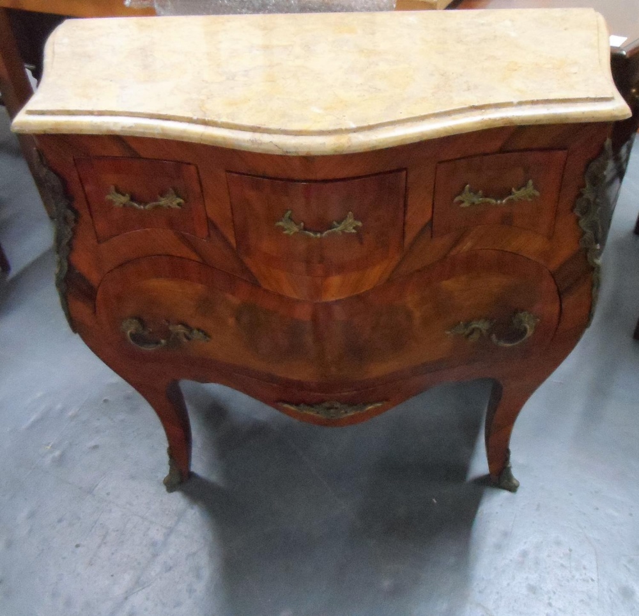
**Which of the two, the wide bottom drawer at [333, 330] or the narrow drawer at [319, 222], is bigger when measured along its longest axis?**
In actual size, the bigger of the narrow drawer at [319, 222] and the wide bottom drawer at [333, 330] is the wide bottom drawer.

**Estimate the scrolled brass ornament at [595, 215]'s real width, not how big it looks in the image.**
The real-world width of the scrolled brass ornament at [595, 215] is close to 0.05 metres.

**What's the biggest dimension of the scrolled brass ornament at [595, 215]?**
The estimate for the length of the scrolled brass ornament at [595, 215] is 0.27 metres.

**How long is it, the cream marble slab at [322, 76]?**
The true length of the cream marble slab at [322, 76], not its pixel size, is 0.80 metres.

